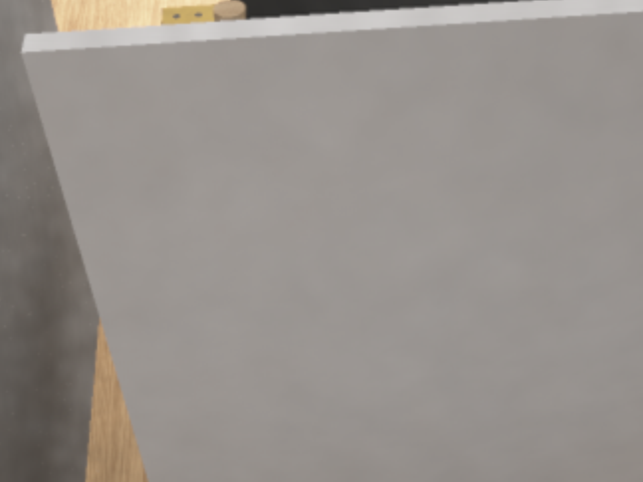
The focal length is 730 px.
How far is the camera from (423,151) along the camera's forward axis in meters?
0.550

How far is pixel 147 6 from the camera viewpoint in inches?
108.25

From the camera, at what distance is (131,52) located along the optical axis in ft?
1.493

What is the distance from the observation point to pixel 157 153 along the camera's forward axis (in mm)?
516

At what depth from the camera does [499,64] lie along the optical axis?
50.4 cm
